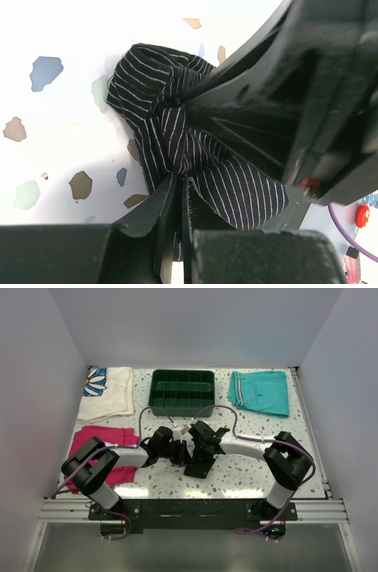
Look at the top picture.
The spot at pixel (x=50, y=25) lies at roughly 107 millimeters from the camera.
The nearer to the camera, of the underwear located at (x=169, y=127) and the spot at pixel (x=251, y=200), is the underwear located at (x=169, y=127).
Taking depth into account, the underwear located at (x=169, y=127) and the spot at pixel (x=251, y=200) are 76 millimeters apart.
